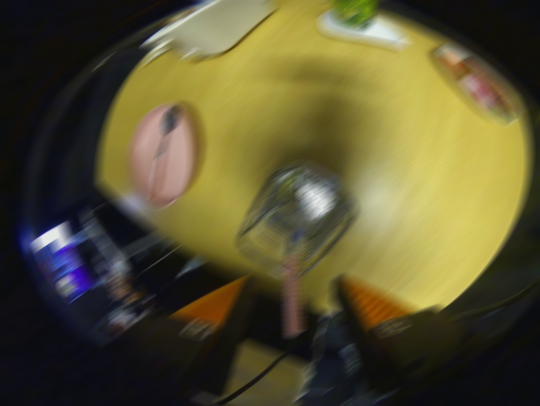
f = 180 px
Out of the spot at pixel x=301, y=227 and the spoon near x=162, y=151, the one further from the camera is the spoon near x=162, y=151.
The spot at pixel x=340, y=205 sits 22 cm from the camera.
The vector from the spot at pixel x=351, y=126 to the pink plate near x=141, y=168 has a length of 41 cm.
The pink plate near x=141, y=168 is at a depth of 33 cm.
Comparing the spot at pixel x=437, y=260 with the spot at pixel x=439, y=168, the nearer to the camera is the spot at pixel x=439, y=168.
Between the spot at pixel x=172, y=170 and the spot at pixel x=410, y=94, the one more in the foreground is the spot at pixel x=410, y=94.
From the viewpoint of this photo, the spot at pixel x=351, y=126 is 20 cm away.
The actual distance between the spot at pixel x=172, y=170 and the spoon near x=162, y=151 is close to 5 cm.
